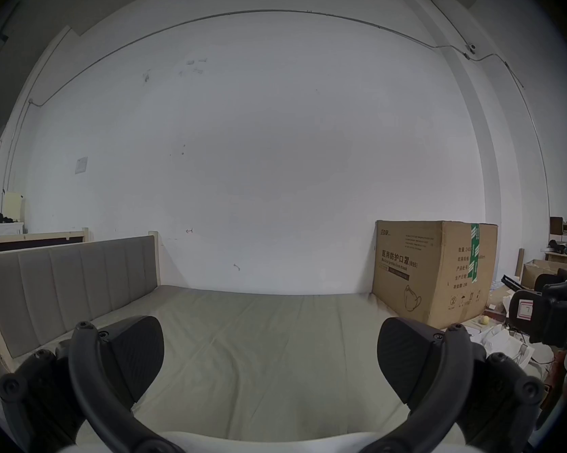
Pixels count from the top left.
From the camera's point of view, which is nearer: pixel x=102, y=243 or pixel x=309, y=289?
=> pixel x=102, y=243
am i right that pixel x=356, y=334 is further from camera than pixel x=330, y=212
Write 1 for yes and 0 for no.
=> 0
What's the range from the camera to pixel x=144, y=134?
=> 45.5 inches
Distance from pixel x=309, y=289 to pixel x=237, y=163?
=> 37.3 inches
What's the z-distance of pixel x=404, y=85 from the camera?
=> 47.7 inches
What is the true 3D distance from pixel x=356, y=334 to pixel x=144, y=134?
=> 74.8 inches
depth from camera for pixel x=237, y=163
=> 46.7 inches
